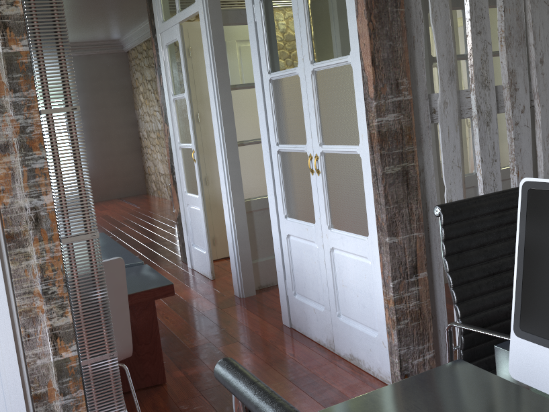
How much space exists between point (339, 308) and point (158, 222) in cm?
542

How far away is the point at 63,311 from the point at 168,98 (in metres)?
3.72

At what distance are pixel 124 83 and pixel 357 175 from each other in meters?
9.34

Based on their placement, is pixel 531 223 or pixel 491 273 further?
pixel 491 273

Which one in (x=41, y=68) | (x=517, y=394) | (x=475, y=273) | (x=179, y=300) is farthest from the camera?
(x=179, y=300)

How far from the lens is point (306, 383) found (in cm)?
310

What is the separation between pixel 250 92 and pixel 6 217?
118 inches

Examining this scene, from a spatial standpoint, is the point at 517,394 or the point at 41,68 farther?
the point at 41,68

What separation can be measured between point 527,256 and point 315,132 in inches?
79.7

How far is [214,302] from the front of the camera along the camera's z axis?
4.55 m

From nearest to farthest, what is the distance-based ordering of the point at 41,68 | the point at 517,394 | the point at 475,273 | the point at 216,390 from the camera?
1. the point at 517,394
2. the point at 41,68
3. the point at 475,273
4. the point at 216,390

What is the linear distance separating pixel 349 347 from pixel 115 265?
1.50 m

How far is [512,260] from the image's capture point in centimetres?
213

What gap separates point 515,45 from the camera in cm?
256

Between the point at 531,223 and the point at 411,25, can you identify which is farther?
the point at 411,25

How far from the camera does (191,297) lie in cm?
474

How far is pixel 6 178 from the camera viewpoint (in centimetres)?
175

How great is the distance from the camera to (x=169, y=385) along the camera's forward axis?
3.25 metres

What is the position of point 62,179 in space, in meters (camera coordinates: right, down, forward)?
(-0.65, -0.08, 1.81)

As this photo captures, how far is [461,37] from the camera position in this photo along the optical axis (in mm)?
8956

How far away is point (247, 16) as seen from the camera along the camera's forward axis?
11.9 ft

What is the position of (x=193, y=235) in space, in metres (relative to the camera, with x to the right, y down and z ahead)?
(-0.74, 0.27, 5.45)

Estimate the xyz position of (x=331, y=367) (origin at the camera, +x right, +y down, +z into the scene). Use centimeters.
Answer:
(30, 87, 325)
